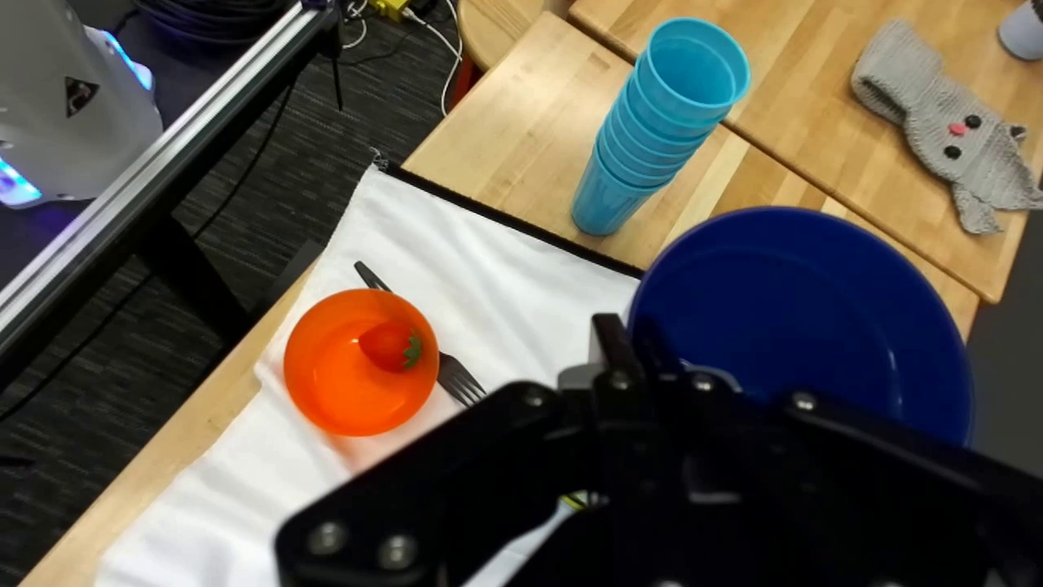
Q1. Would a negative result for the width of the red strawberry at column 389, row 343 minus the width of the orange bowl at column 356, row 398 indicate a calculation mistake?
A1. no

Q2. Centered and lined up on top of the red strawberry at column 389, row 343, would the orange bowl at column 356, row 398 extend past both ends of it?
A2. yes

